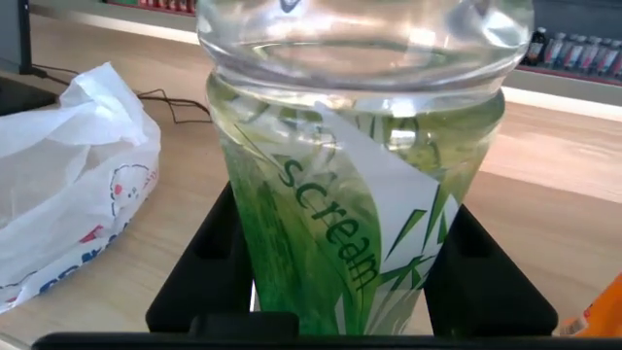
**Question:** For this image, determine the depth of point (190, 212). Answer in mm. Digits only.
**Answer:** 395

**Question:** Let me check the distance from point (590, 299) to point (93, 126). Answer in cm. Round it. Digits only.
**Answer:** 64

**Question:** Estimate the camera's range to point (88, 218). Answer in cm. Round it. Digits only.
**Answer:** 30

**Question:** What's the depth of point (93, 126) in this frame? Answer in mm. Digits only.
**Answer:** 432

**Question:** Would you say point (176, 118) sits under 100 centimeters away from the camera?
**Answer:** yes

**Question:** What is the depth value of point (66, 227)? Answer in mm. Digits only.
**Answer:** 286

